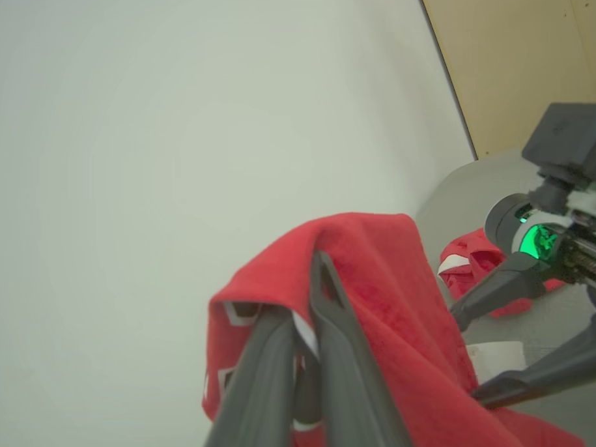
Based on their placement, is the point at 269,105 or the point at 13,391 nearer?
the point at 13,391

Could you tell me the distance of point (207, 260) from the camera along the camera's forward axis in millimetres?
509

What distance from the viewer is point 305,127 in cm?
69.4

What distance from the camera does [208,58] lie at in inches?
20.65

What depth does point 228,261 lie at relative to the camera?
0.530 m

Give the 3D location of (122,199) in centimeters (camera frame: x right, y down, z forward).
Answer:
(-23.0, -3.1, 42.4)

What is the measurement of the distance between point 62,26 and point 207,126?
21.9 cm

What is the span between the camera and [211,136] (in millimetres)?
527

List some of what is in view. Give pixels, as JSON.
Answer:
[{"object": "tan panel", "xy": [519, 62]}, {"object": "cloth", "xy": [377, 283]}]

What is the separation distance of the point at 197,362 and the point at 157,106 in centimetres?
38.0

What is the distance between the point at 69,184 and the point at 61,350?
0.194m

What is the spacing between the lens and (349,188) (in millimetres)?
777

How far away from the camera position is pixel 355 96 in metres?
0.828

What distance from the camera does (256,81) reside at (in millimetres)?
594

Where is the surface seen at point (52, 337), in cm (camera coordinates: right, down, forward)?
(-27.8, 12.9, 36.2)

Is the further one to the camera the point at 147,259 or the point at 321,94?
the point at 321,94

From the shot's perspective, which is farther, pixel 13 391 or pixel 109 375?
pixel 109 375

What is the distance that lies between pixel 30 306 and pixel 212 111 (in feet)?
1.190
